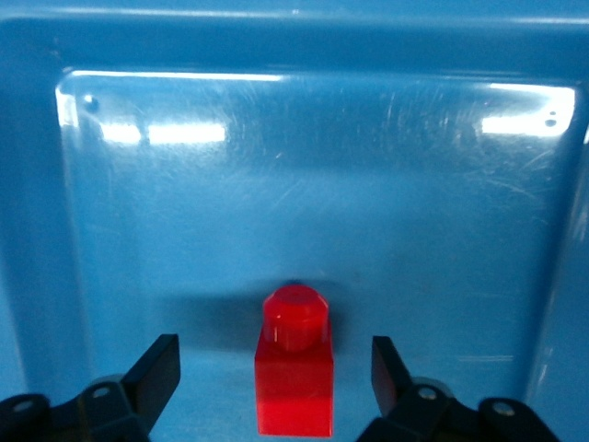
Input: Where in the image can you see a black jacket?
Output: This photo doesn't show any black jacket.
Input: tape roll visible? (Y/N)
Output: N
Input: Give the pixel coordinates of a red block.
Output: [294, 387]
